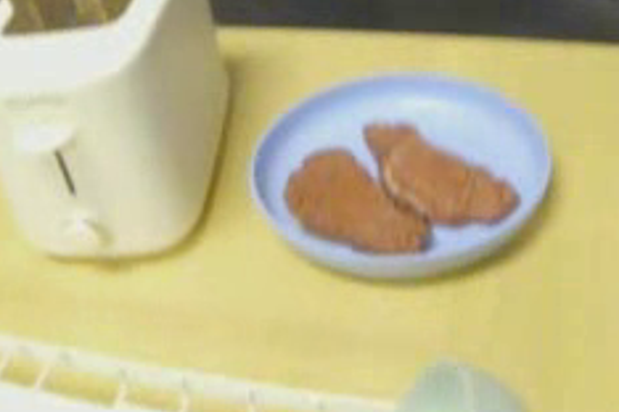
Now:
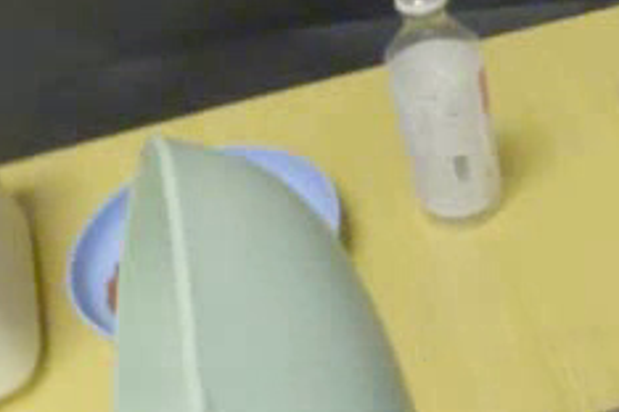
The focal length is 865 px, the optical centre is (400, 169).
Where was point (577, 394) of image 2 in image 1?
out of view
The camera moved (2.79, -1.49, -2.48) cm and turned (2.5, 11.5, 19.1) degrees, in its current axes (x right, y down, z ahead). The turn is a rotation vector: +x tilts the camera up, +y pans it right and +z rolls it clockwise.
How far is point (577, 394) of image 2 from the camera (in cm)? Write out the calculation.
In image 1: out of view, so can't triangulate
Depth ≈ 46.2 cm
